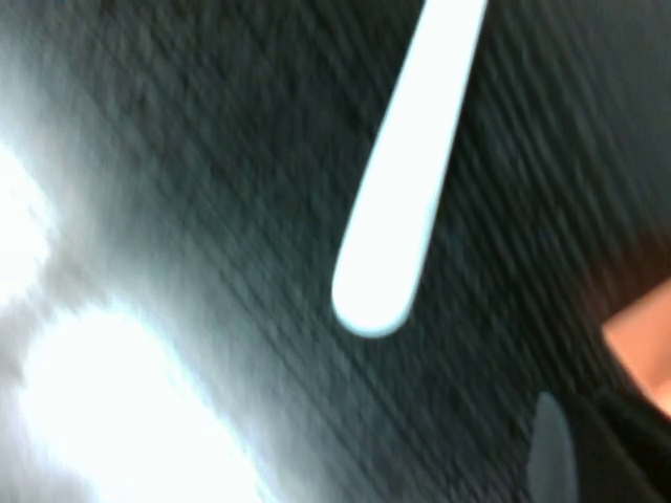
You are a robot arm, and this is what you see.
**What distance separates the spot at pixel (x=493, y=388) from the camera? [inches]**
about 7.6 inches

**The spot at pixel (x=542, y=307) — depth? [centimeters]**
about 18.4 centimeters

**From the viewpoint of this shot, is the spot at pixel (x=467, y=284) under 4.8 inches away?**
nope

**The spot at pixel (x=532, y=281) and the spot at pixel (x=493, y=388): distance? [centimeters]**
about 3.5 centimeters

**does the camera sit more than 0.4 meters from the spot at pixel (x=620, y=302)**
nope

